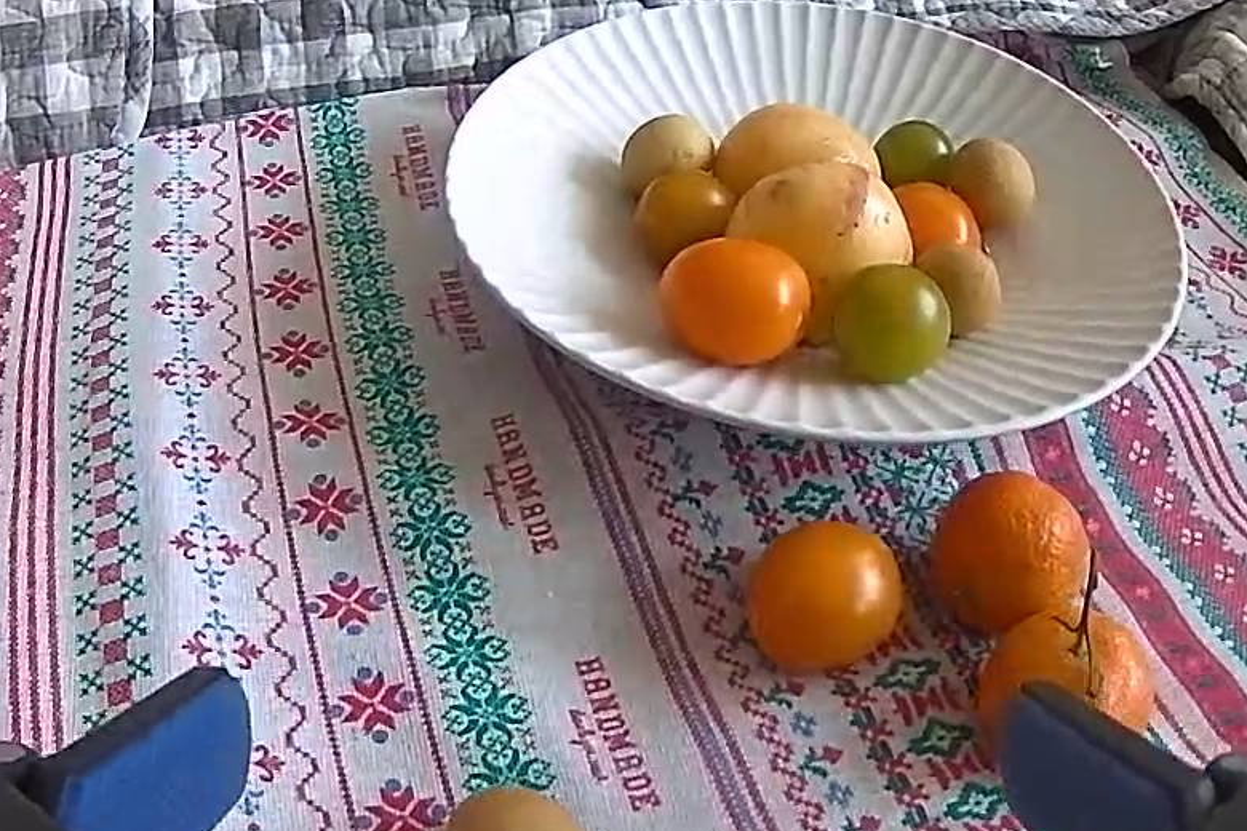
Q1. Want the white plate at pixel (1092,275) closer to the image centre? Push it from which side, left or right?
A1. right

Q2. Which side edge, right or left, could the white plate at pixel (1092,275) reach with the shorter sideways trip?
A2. right

